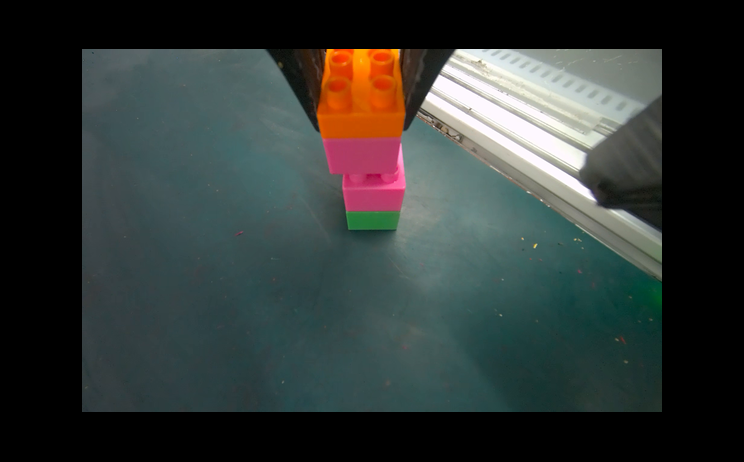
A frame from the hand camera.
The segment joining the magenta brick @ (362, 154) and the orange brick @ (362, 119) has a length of 1.4 cm.
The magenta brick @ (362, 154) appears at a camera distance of 8.2 cm.
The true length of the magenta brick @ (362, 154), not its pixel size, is 2.9 cm.
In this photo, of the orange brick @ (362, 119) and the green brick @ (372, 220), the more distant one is the green brick.
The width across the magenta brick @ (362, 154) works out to 1.5 cm.
